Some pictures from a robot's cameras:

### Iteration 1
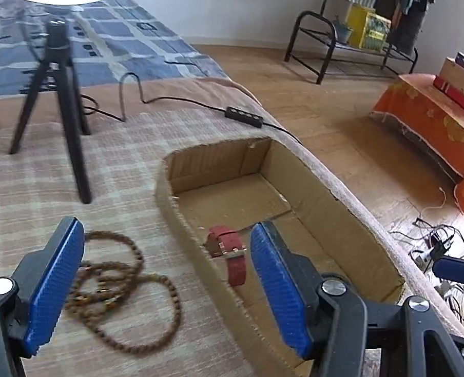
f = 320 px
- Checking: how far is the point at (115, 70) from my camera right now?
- 60.2 cm
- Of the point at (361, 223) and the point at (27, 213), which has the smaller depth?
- the point at (27, 213)
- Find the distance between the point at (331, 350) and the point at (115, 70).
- 66.6 cm

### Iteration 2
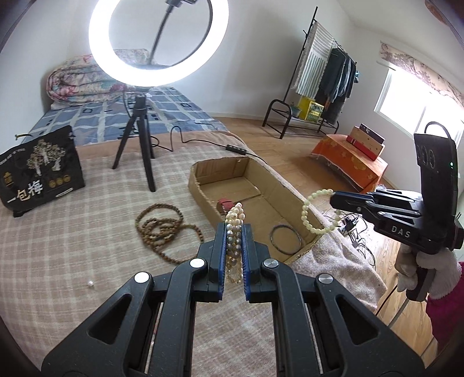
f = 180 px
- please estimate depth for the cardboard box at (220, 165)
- 40.9 cm
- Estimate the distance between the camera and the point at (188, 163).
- 46.9 cm
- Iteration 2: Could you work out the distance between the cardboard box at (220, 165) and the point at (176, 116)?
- 52.5 cm
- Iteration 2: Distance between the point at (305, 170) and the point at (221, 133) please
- 98.0 cm
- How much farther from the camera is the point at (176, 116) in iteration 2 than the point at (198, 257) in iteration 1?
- 50.6 cm
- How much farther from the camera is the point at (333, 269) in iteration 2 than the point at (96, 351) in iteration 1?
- 7.3 cm
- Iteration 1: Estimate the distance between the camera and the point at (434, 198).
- 122.9 cm
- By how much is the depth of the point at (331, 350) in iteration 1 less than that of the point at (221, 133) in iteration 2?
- 63.8 cm
